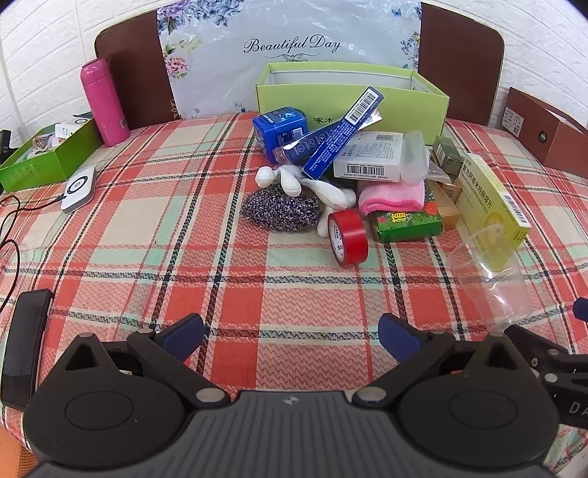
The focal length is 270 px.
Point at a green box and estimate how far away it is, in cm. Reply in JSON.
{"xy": [323, 90], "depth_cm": 32.0}
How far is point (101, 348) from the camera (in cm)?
7.2
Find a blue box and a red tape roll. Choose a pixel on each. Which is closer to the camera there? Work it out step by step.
Blue box: at (280, 127), depth: about 30.7 cm
Red tape roll: at (348, 236), depth: about 20.6 cm
Depths: 20.6 < 30.7
Closer to the camera: red tape roll
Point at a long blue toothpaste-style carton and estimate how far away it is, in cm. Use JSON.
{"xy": [368, 102], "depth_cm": 22.5}
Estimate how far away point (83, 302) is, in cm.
21.4
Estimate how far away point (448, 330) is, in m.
0.188
